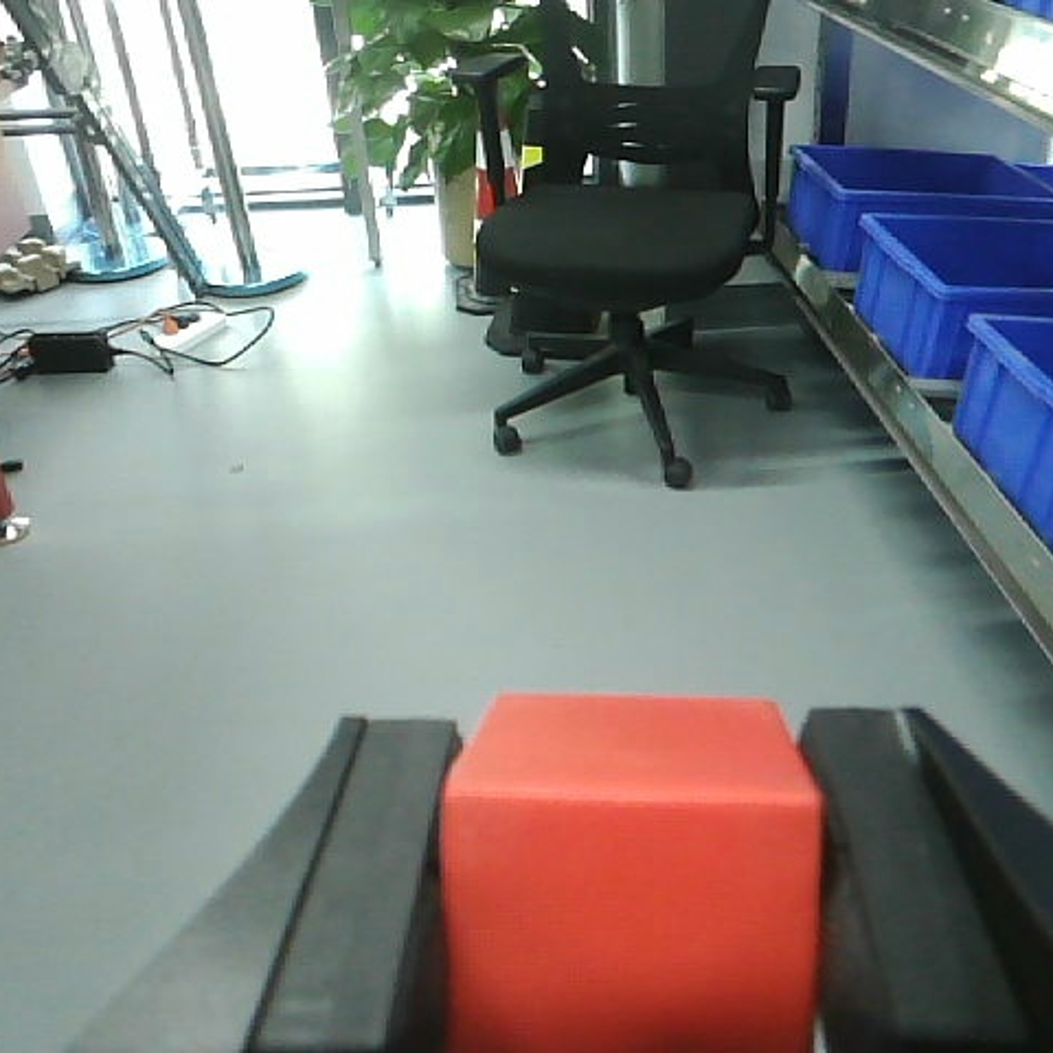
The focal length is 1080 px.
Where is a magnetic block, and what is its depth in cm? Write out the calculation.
Location: (630, 834)
Opposite edges: (444, 874), (819, 874)
Apparent size = 819 - 444 = 375 px
Actual size ≈ 3.1 cm
Depth = focal length * actual size / apparent size = 1080 * 3.1 / 375 = 8.9 cm
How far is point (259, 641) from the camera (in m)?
1.725
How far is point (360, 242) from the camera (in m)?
3.347
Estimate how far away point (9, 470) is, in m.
2.210
